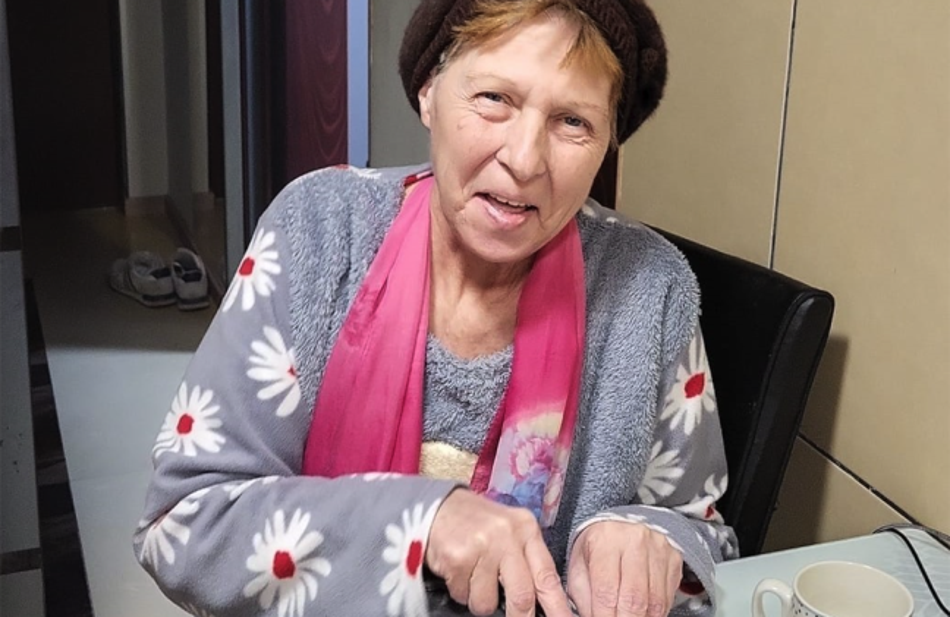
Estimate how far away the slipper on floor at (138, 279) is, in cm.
347.7
